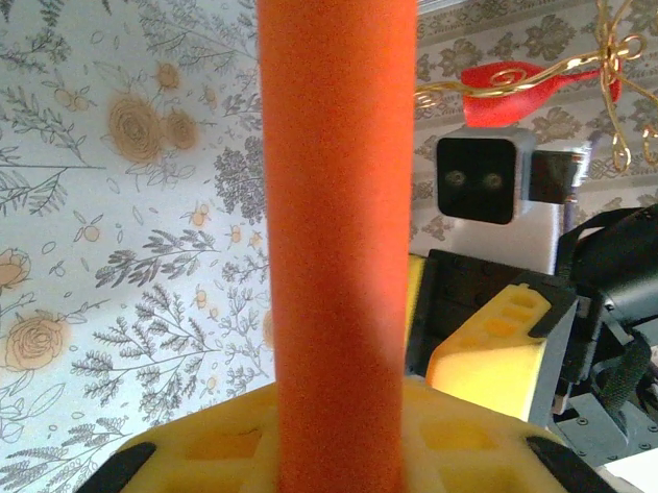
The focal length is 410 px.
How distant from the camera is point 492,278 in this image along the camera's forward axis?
7.52 inches

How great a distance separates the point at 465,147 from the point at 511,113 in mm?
385

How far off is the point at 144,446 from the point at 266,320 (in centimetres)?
33.5

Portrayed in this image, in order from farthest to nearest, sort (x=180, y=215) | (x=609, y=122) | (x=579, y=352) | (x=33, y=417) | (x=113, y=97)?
(x=609, y=122)
(x=180, y=215)
(x=113, y=97)
(x=33, y=417)
(x=579, y=352)

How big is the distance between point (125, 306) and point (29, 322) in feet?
0.183

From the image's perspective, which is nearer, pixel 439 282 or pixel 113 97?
pixel 439 282

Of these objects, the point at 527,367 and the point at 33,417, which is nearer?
the point at 527,367

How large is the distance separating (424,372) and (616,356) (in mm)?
120

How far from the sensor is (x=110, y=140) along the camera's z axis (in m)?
0.253

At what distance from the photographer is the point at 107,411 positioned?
24.0 centimetres

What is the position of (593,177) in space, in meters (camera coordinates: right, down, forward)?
(0.409, -0.106, 0.617)

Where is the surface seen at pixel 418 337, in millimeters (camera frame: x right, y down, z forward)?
(46, 47, 208)

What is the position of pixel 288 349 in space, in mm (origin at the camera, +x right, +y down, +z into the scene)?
(-5, 13, 51)

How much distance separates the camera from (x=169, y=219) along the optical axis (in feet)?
0.961

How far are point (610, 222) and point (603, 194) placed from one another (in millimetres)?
456

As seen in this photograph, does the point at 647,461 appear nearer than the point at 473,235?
No

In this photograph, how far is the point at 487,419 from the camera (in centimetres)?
6.9

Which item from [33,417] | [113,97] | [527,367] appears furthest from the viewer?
[113,97]

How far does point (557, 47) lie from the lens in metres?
0.626

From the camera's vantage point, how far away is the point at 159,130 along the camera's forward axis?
0.948ft

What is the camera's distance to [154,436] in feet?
0.218

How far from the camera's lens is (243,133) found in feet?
1.246

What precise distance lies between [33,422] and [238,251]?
0.192 metres
